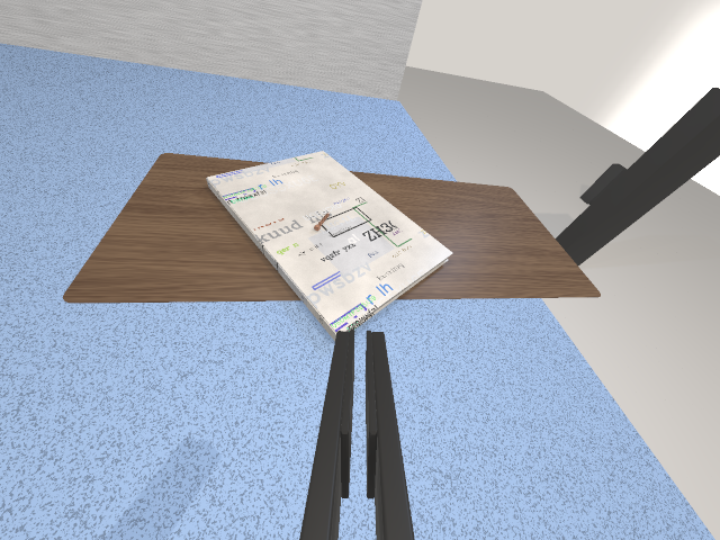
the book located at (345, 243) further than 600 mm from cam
no

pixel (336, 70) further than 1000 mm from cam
no

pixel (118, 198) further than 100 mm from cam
yes

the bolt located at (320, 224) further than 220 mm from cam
yes

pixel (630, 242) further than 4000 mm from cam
no

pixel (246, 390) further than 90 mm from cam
yes

